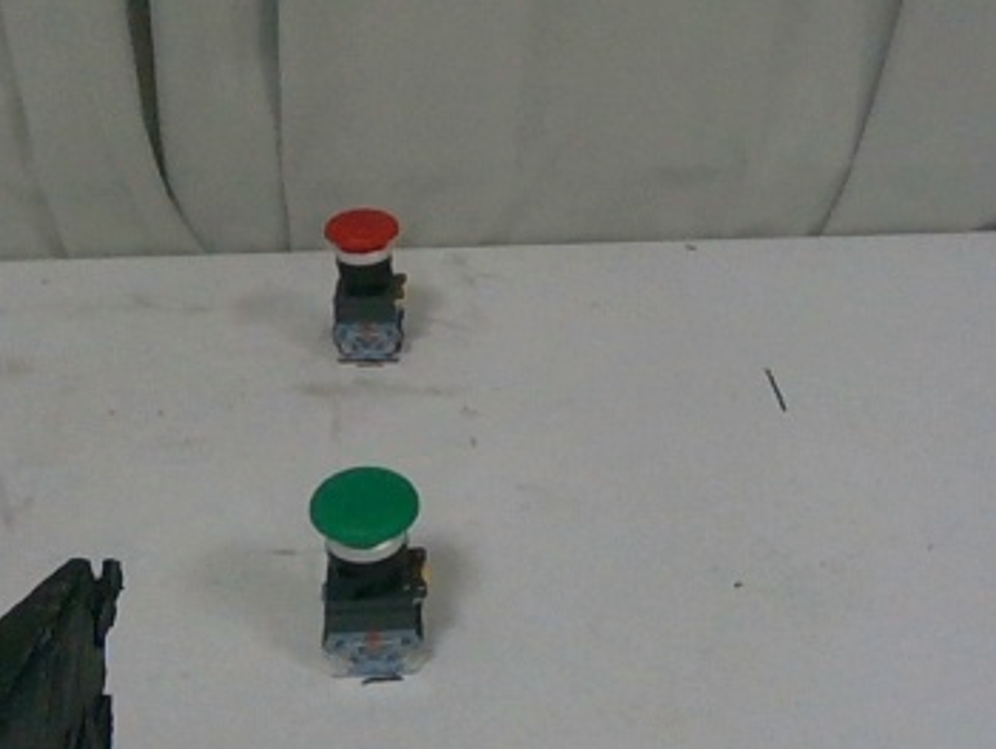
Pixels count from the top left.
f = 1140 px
### Relative to the red-capped button located at x=359, y=232, is the green-capped button located at x=365, y=508 farther from or closer to the camera?
Closer

### The green-capped button located at x=365, y=508 is the goal: which vertical direction on screen gets the red-capped button located at x=359, y=232 there?
Down

### Is the green-capped button located at x=365, y=508 narrow enough to fit between fingers that open to 1.6 cm?
No

